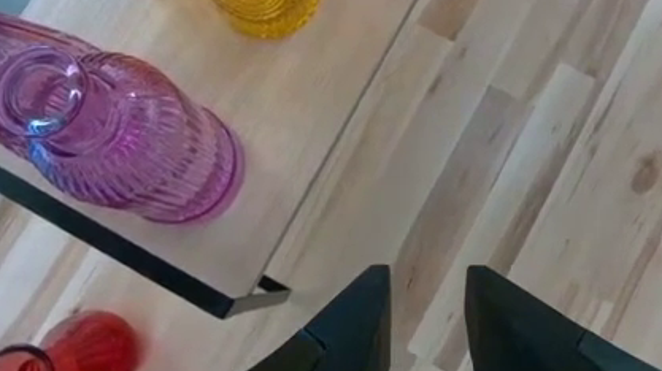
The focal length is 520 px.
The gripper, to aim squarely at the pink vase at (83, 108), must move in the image up.
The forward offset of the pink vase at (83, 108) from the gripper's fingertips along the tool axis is 7 centimetres.
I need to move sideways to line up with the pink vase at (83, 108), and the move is 11 centimetres left.
